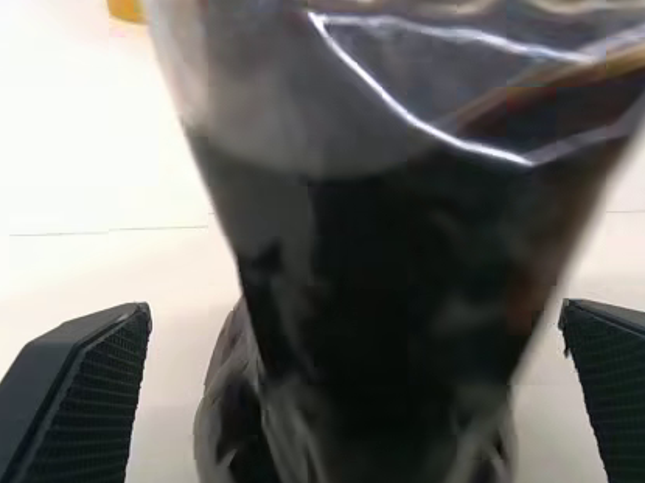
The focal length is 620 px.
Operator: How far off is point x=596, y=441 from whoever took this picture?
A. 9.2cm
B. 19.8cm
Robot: A. 9.2cm
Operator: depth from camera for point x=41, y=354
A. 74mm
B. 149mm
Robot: A. 74mm
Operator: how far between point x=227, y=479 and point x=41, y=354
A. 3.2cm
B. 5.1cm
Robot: A. 3.2cm
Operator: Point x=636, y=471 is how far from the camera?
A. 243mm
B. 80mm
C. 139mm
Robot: B. 80mm
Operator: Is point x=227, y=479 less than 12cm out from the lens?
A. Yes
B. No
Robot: A. Yes
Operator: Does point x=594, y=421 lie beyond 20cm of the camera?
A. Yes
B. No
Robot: B. No
